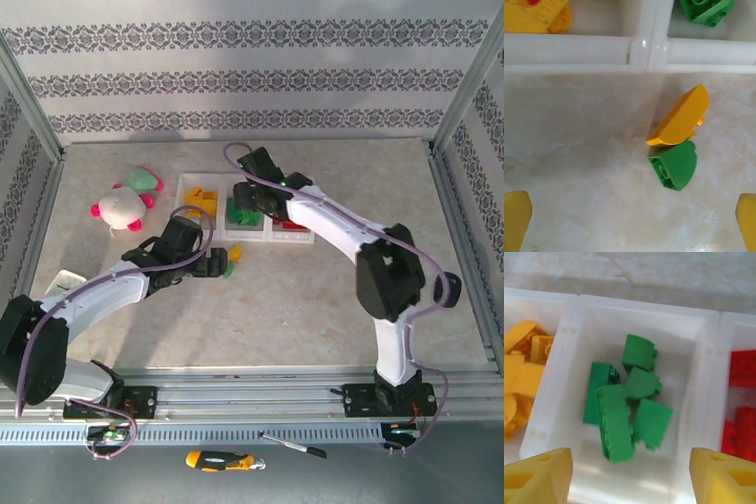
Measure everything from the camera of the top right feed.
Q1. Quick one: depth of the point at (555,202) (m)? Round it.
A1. 0.17 m

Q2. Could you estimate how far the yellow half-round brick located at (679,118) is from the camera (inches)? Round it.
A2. 7 in

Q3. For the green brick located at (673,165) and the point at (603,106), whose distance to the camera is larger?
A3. The point at (603,106)

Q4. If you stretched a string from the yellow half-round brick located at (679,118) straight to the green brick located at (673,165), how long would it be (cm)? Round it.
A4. 4 cm

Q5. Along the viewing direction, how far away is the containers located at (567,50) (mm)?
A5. 143 mm

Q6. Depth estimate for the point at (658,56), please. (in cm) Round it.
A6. 16 cm

